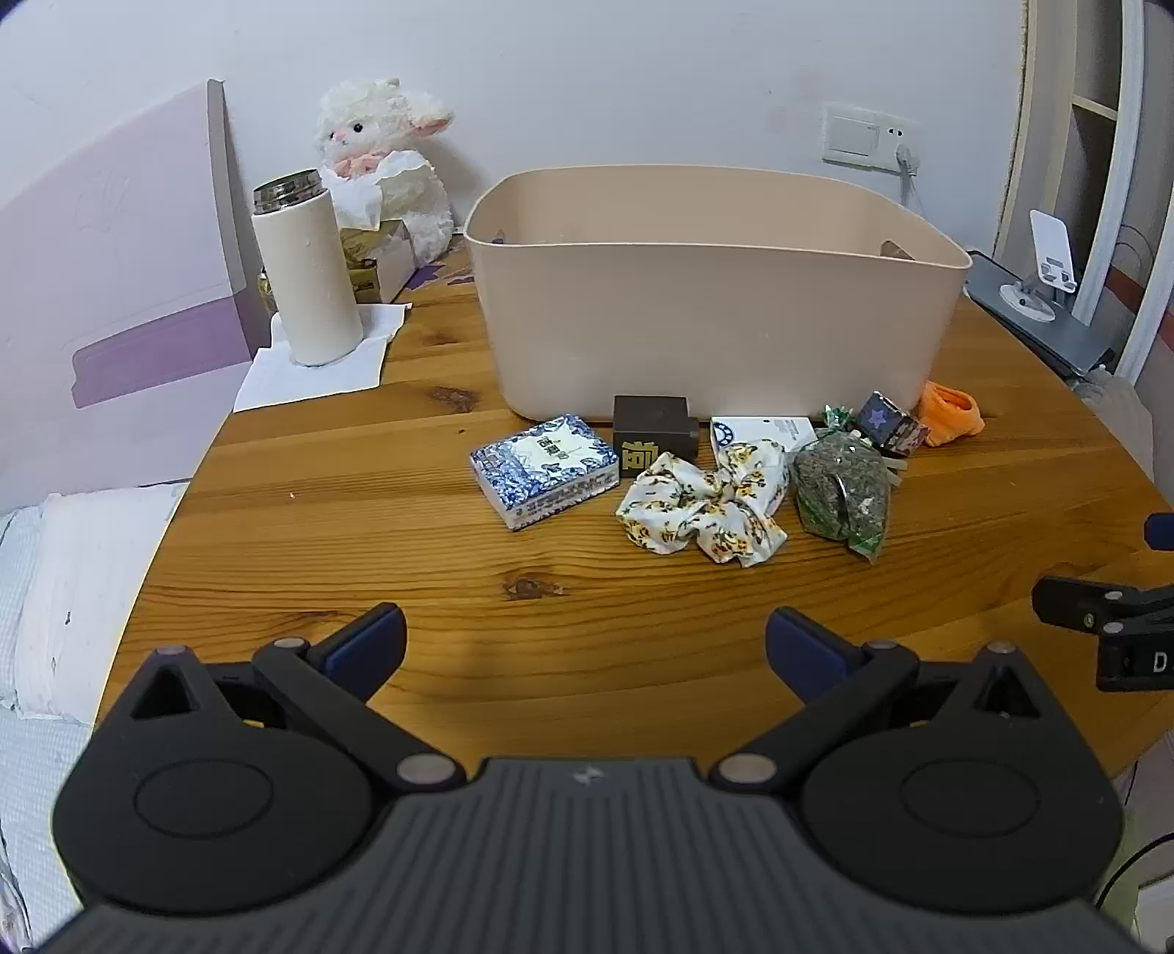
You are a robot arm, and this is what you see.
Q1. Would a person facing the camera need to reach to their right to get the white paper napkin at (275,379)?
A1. Yes.

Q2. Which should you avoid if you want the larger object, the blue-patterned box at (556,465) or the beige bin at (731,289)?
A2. The blue-patterned box.

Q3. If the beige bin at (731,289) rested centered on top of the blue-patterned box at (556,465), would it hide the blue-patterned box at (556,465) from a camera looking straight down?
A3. Yes.

